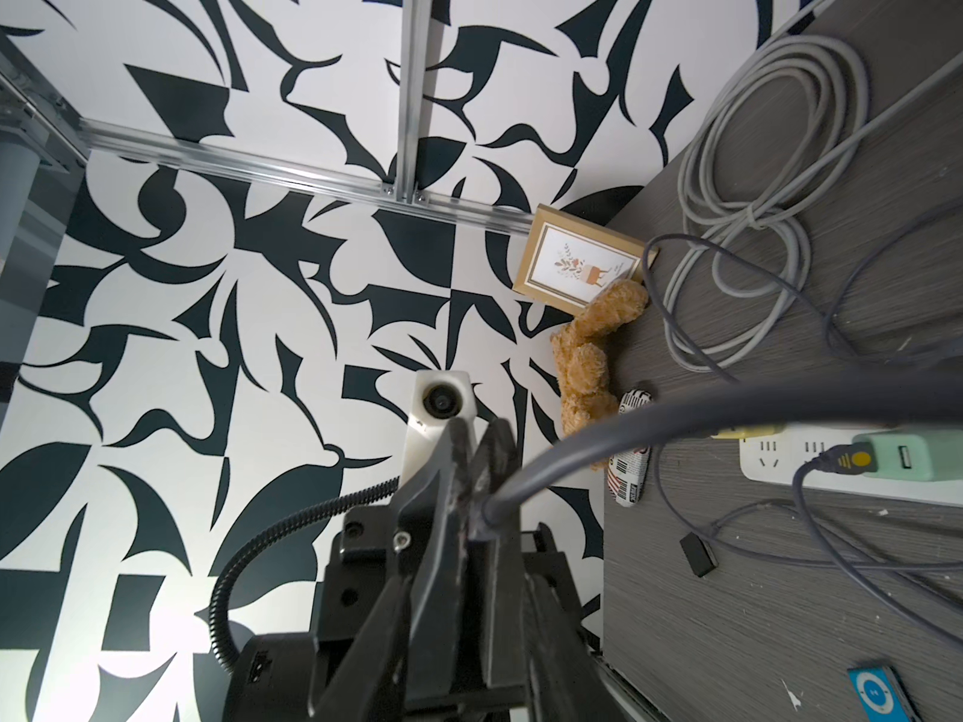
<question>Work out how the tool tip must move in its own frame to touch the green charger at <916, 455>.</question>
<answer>10.1 inches to the right; 2.4 inches down; 5.0 inches forward</answer>
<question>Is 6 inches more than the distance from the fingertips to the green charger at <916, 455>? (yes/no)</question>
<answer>no</answer>
